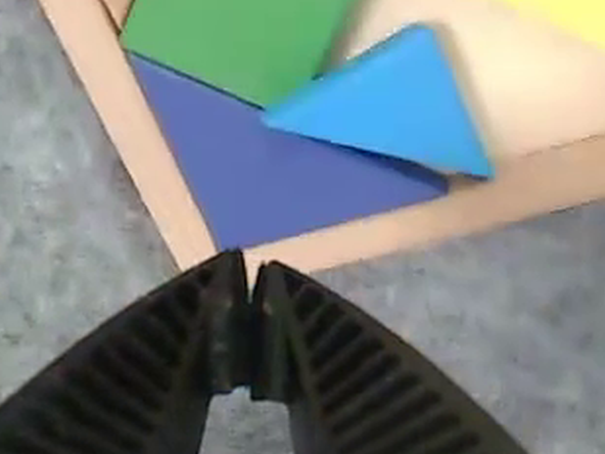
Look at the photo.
Distance from camera to point (265, 124): does it exceed 0.28 m? (yes/no)

no

Identify whichever of point (374, 173) and point (414, 378) lies farther from the camera. Tell me briefly.

point (374, 173)

How much distance lies between point (414, 378) and point (374, 173), point to point? (Unit: metres) Tell me briefly.

That's roughly 0.082 m.

Camera-to-point (116, 363) range? (Unit: metres) Tell me briefly.

Roughly 0.103 m from the viewpoint.

Estimate how far from the lens point (584, 124) is. (Unit: metres) Tell me briefly.

Point (584, 124) sits about 0.182 m away.

How far away from the viewer does point (61, 53) sit? (Unit: metres) Tell me briefly.

About 0.175 m.

Point (369, 173) is less than 0.26 m from camera, true? (yes/no)

yes

